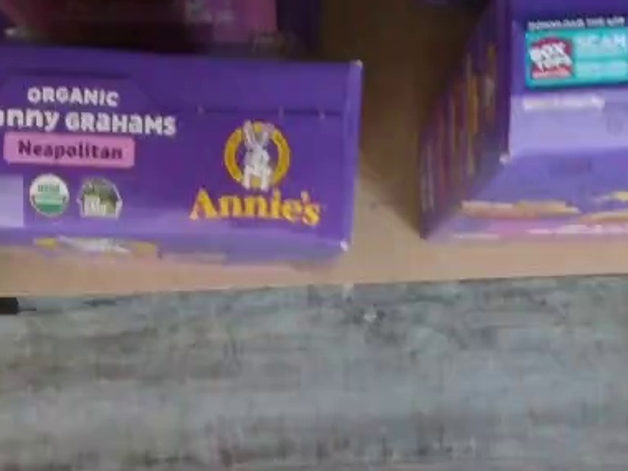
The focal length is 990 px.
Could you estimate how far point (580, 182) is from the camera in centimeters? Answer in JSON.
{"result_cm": 27.3}

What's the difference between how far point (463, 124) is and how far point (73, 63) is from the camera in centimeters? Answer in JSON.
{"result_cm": 7.2}

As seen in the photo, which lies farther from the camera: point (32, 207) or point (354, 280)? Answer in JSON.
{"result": "point (354, 280)"}

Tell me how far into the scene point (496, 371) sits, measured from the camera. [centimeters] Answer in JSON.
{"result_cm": 50.3}

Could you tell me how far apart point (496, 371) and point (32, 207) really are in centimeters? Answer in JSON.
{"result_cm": 31.7}

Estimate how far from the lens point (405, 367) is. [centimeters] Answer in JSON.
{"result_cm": 50.3}

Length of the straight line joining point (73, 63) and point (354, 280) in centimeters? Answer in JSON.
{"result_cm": 22.3}

